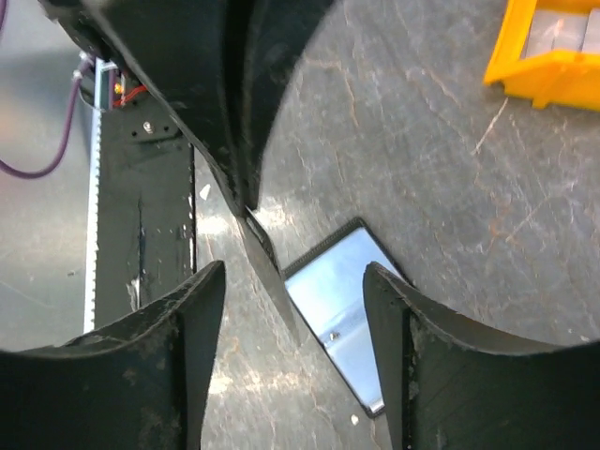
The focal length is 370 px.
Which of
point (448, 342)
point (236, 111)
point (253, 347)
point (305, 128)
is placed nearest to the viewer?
point (448, 342)

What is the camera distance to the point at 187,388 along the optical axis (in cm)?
9.4

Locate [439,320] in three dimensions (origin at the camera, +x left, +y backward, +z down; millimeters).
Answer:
(-33, -87, 22)

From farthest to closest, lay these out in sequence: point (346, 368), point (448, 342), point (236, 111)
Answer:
point (346, 368) > point (236, 111) > point (448, 342)

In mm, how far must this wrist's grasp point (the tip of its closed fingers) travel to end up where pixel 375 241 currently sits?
218

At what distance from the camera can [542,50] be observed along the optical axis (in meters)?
0.36

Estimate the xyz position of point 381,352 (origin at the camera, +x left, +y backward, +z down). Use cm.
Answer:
(-2.6, -11.6, 4.0)

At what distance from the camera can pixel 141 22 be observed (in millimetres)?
63

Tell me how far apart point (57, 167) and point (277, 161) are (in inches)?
10.73

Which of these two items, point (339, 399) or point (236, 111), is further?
point (339, 399)

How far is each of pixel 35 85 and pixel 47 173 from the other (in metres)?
0.13

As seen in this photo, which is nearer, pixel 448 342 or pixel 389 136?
pixel 448 342

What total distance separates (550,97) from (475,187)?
10.3 cm

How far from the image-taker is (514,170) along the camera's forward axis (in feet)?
1.14

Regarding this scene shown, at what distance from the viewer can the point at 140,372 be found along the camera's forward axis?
6.6cm

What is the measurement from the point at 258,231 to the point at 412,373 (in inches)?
3.87

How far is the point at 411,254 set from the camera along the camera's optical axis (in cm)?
35.1

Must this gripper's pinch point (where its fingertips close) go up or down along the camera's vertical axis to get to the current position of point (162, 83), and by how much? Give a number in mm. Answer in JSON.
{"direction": "up", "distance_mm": 51}

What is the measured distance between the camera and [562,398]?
1.67 inches

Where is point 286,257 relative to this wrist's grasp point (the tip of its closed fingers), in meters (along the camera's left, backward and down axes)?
(0.010, -0.223, 0.014)

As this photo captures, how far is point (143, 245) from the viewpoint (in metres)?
0.40

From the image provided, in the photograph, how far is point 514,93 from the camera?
354mm

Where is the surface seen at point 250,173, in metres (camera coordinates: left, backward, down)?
(0.018, -0.138, -0.020)

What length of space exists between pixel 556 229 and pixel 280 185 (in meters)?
0.26

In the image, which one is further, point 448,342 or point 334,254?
point 334,254

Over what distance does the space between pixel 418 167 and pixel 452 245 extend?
83mm

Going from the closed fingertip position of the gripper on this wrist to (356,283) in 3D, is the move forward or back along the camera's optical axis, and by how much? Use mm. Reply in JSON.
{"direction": "forward", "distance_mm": 198}
